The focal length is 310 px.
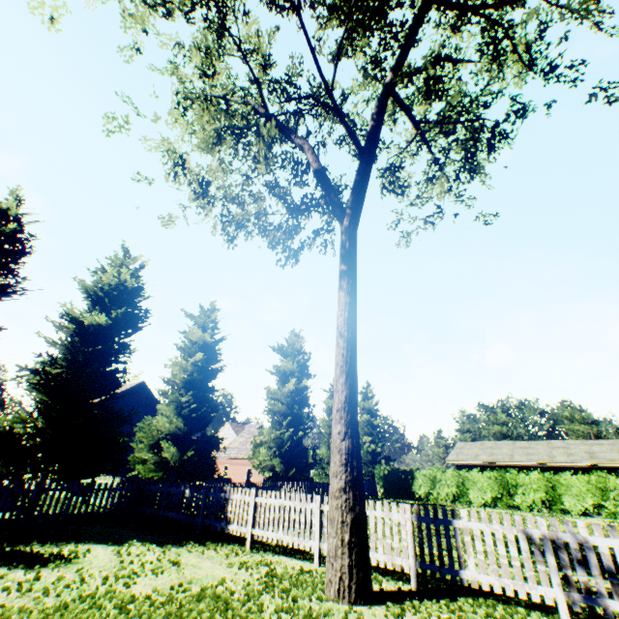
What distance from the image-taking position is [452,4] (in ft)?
32.8

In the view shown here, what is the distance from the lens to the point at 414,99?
13344 millimetres

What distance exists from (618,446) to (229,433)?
208ft

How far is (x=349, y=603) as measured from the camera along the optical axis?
207 inches

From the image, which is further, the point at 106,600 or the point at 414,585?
the point at 414,585

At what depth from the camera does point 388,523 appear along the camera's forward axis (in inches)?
278

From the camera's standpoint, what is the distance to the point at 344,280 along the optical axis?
324 inches

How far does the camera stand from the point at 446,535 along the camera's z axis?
6.34m

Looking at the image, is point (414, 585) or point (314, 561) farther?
point (314, 561)

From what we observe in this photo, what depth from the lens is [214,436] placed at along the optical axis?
64.6 feet

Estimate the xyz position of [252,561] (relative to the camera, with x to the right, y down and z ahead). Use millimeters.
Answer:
(-1394, 6207, 7625)

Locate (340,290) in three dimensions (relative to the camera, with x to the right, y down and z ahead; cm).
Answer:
(83, -50, 817)

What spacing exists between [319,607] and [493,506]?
103ft

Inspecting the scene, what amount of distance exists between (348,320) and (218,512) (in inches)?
315

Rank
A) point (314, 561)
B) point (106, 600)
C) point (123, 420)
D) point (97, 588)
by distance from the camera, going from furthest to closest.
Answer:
point (123, 420) > point (314, 561) > point (97, 588) > point (106, 600)

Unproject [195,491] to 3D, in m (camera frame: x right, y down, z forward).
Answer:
(-4.12, 6.60, 11.21)

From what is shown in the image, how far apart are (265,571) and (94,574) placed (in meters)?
3.39

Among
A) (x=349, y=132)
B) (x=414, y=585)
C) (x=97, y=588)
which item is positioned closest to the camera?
(x=97, y=588)

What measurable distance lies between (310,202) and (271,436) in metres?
18.3

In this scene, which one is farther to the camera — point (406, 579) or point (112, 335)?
point (112, 335)

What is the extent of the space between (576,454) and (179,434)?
3247cm

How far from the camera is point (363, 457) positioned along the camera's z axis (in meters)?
34.9

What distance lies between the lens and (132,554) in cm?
760
